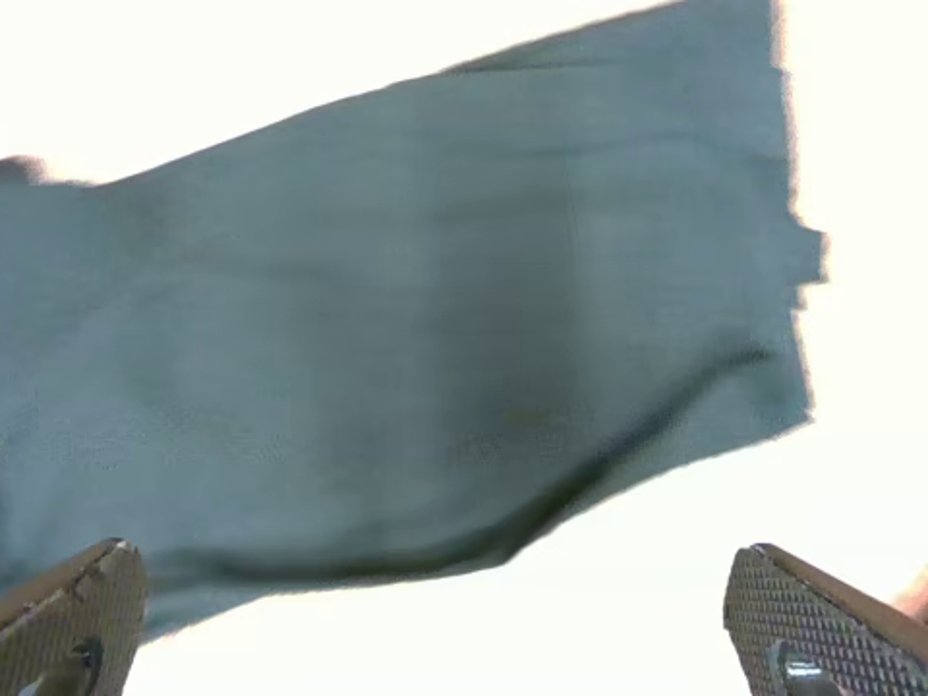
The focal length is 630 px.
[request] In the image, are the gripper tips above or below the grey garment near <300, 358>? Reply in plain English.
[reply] In the image, the gripper tips are below the grey garment near <300, 358>.
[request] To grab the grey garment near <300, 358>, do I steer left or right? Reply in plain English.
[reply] Compared with the jaws, the grey garment near <300, 358> is off to the left.
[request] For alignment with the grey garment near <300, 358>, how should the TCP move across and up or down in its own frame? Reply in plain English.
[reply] The in-plane displacement from the gripper axis to the grey garment near <300, 358> amounts to 6.6 centimetres left and 6.0 centimetres down.
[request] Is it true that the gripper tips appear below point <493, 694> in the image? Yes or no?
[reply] No.
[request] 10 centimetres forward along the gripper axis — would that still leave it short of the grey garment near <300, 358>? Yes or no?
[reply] Yes.
